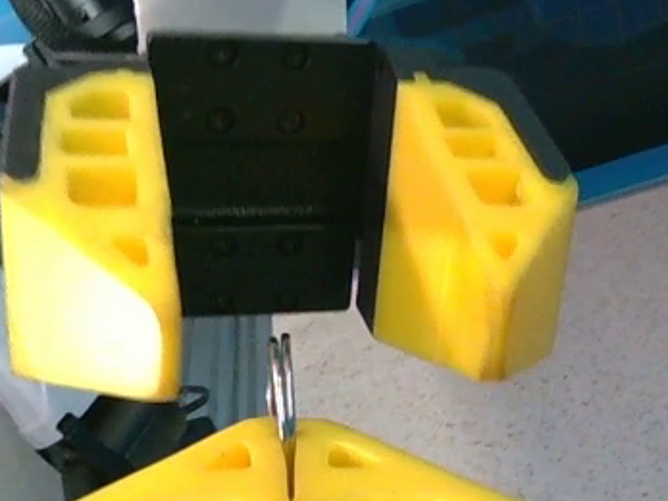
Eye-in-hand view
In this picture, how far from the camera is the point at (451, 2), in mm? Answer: Roughly 686 mm
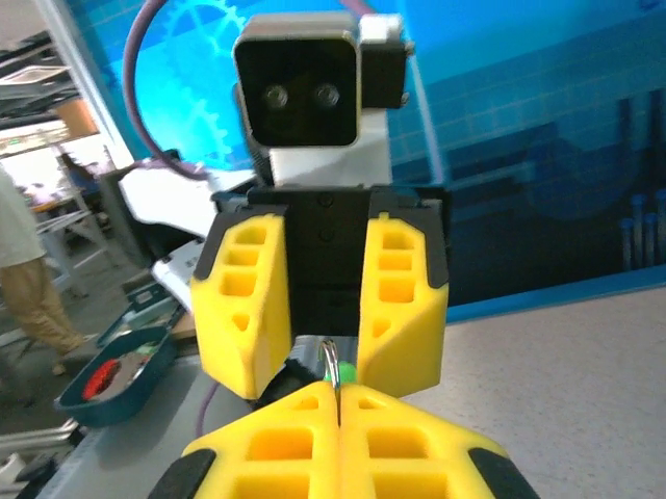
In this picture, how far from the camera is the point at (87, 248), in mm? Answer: Roughly 4155 mm
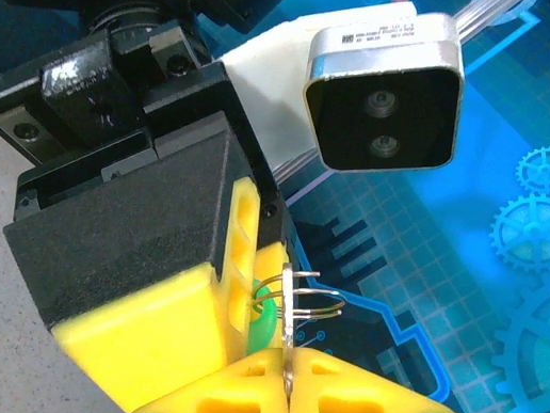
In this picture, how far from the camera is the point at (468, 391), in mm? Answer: Roughly 590 mm
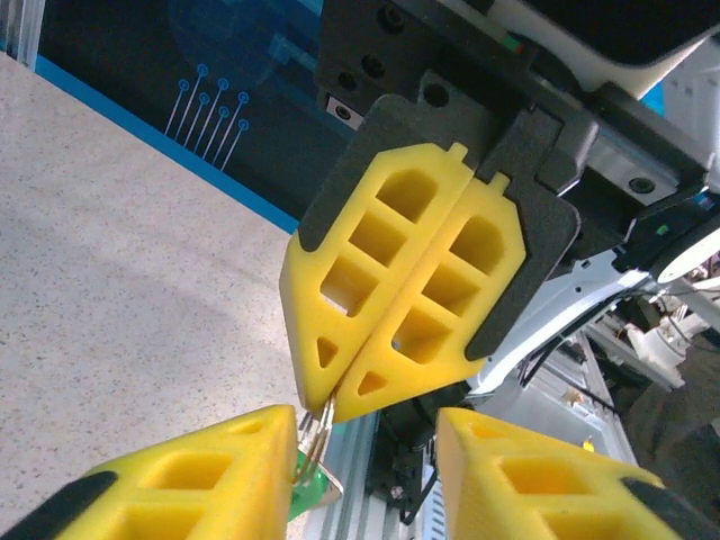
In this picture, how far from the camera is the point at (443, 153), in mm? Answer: Roughly 93 mm
